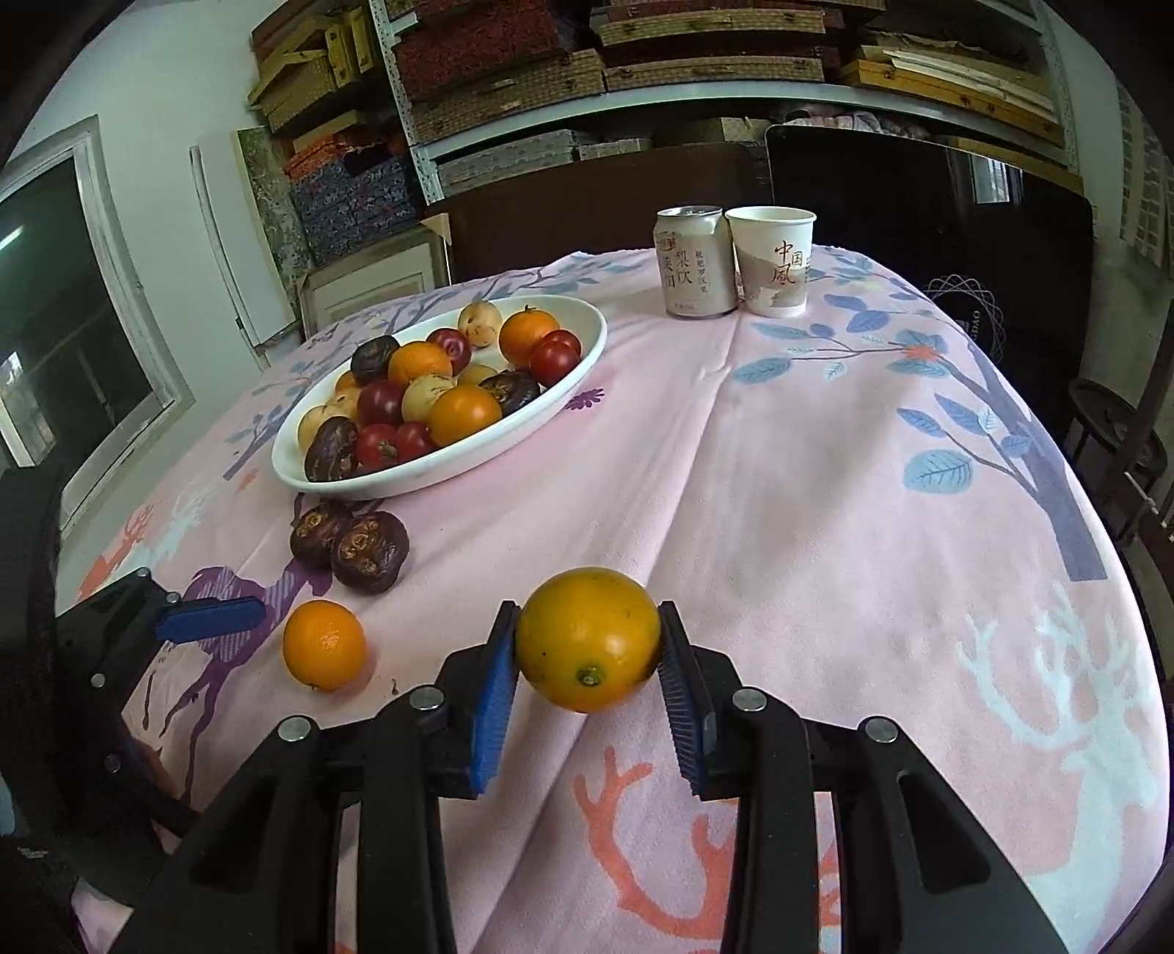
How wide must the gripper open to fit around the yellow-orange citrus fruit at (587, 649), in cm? The estimated width of the yellow-orange citrus fruit at (587, 649) is 3.5cm.
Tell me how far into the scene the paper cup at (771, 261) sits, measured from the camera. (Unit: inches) The paper cup at (771, 261) has a depth from the camera of 11.1in.
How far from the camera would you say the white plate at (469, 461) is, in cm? From where the picture was taken, the white plate at (469, 461) is about 22.2cm away.
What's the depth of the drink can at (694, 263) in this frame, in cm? The camera sees the drink can at (694, 263) at a depth of 30.8cm.
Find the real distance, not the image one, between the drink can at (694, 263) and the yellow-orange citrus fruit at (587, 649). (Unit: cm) The direct distance between the drink can at (694, 263) and the yellow-orange citrus fruit at (587, 649) works out to 31.3cm.
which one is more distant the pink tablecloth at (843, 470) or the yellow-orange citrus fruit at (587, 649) Between the pink tablecloth at (843, 470) and the yellow-orange citrus fruit at (587, 649), the more distant from the lens is the pink tablecloth.
